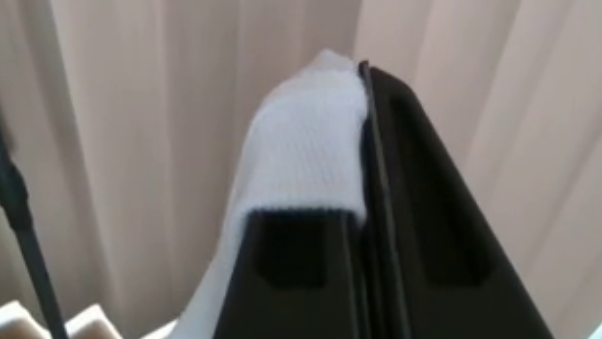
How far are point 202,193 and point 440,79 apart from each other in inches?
18.27

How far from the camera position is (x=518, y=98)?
2.979ft

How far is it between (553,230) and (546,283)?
175 millimetres

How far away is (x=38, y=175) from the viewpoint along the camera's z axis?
1123 mm

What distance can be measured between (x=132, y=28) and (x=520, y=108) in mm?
564

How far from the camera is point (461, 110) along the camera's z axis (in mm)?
930

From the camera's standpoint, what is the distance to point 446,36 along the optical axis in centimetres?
83.3

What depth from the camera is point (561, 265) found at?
122.3 centimetres

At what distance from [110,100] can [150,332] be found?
0.70 meters

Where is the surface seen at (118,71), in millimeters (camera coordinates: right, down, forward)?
(-263, -142, 915)

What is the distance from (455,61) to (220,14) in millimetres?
324

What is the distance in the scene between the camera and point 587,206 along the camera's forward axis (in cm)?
108.6

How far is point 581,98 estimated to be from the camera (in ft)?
2.96

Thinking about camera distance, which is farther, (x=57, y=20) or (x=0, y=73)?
(x=0, y=73)

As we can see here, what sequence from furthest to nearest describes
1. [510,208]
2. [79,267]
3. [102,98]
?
[79,267], [510,208], [102,98]

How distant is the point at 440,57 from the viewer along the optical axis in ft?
2.82

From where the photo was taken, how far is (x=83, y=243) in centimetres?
129.6

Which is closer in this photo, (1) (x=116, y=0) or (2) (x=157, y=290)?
(1) (x=116, y=0)

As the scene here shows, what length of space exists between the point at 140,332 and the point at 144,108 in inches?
26.07

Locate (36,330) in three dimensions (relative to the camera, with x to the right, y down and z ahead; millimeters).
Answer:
(-611, 369, 1504)

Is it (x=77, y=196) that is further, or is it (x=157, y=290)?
(x=157, y=290)

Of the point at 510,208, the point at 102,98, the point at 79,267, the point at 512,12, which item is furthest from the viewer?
the point at 79,267

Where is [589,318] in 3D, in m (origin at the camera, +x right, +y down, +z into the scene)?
(0.604, 0.310, 1.365)
